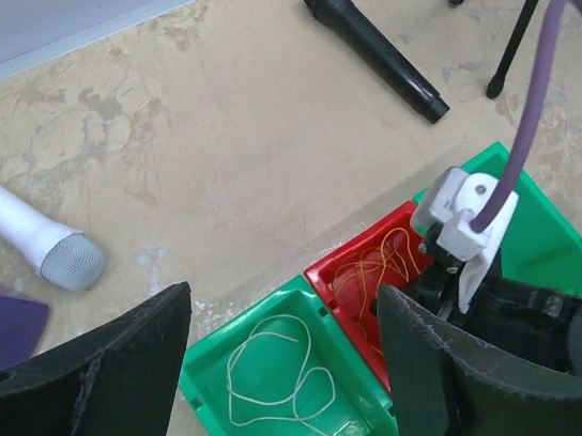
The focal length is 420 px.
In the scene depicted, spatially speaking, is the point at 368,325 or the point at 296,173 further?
the point at 296,173

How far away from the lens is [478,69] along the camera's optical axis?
0.54m

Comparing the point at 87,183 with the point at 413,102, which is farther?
the point at 413,102

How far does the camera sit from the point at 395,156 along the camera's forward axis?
47.4 centimetres

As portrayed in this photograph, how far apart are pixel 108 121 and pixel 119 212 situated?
10.3 centimetres

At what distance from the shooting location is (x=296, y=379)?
372 mm

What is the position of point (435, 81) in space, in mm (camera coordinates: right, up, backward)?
(183, 172, -521)

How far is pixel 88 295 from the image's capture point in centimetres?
37.6

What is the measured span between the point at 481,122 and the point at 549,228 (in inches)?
6.87

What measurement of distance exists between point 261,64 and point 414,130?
0.20 metres

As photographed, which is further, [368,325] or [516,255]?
[516,255]

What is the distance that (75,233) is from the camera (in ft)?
1.16

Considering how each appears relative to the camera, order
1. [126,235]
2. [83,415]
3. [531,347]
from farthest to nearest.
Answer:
[126,235]
[531,347]
[83,415]

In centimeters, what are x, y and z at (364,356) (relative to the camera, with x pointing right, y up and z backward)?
(5.6, -10.5, -31.2)

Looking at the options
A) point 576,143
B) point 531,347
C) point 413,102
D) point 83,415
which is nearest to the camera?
point 83,415

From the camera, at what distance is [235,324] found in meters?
0.31

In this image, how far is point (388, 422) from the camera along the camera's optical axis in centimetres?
30.7

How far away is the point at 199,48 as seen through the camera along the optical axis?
48.8 centimetres

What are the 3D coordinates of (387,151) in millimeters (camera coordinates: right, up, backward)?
(111, 76, -475)

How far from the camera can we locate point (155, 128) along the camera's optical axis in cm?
44.4

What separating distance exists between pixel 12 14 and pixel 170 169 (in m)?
0.22

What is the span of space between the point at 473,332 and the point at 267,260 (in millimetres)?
209

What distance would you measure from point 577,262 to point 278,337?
294mm
